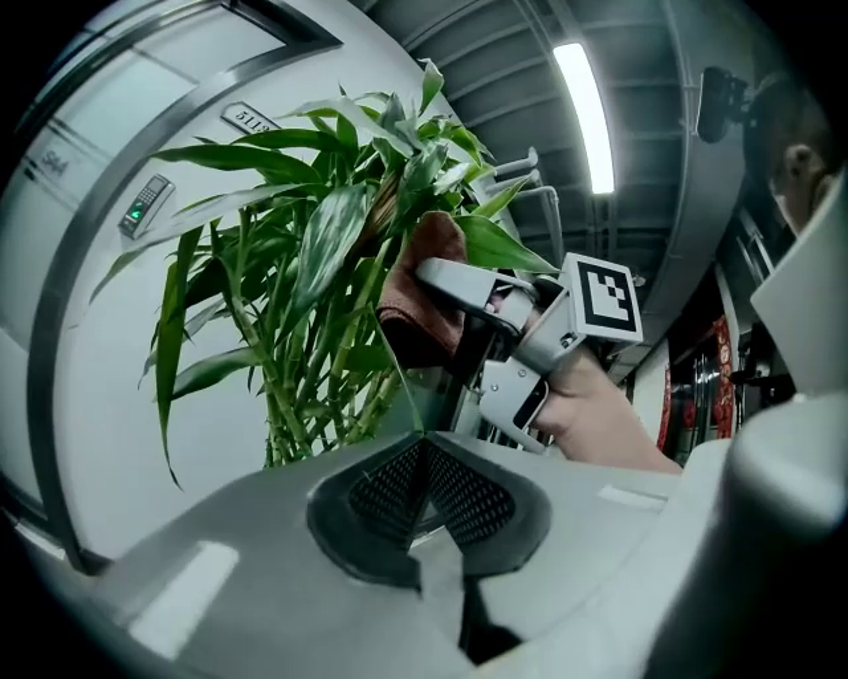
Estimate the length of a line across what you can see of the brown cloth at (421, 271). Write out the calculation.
Real size ≈ 14.4 cm
Opposite edges: (418, 367), (424, 216)
Size in the image = sqrt((424 - 418)^2 + (367 - 216)^2) = 151 px
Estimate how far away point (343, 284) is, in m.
0.217
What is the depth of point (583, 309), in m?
0.110
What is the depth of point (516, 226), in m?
2.101
